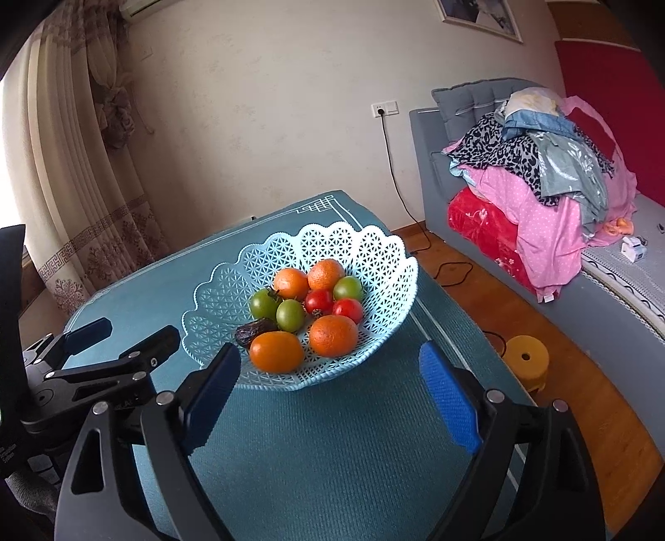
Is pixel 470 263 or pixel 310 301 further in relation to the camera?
pixel 470 263

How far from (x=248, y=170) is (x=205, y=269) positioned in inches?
44.11

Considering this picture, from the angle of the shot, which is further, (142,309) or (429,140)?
(429,140)

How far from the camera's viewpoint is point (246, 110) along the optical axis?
117.2 cm

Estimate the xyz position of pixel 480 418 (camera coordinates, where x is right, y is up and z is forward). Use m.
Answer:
(0.047, -0.044, 0.060)

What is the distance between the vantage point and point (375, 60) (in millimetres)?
1151

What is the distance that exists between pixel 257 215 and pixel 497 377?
4.977 feet

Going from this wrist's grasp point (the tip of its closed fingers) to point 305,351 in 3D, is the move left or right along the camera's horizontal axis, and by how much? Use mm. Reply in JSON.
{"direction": "left", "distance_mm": 23}

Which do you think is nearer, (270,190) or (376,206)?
(270,190)

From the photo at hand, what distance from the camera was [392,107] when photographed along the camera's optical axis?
133.5 centimetres

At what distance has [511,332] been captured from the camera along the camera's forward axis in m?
0.912

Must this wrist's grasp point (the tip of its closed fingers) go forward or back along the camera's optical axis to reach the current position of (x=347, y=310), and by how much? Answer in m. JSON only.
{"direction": "forward", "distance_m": 0.092}

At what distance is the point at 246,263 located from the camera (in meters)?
0.294

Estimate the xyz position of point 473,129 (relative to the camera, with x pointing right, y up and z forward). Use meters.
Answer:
(0.859, 0.872, 1.172)

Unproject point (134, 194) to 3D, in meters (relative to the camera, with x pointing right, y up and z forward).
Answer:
(-1.127, 0.465, 1.099)

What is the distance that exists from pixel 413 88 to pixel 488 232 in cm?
105.6

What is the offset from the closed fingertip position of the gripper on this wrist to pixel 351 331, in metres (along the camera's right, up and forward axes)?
(0.015, -0.006, 0.063)

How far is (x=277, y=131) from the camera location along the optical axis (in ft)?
4.192

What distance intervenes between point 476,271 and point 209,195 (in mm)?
1623

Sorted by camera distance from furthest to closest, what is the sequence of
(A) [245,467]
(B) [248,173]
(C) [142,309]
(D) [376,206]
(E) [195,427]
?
(D) [376,206] → (B) [248,173] → (C) [142,309] → (A) [245,467] → (E) [195,427]

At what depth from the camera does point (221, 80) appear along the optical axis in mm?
1033

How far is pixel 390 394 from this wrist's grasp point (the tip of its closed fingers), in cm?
8.1

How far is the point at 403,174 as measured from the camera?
157.8 centimetres

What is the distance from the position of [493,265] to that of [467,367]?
4.182ft

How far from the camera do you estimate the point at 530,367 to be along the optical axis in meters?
0.646

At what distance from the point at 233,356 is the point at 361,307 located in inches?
5.69

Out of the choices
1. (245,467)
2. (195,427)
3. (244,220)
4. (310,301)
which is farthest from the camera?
(244,220)
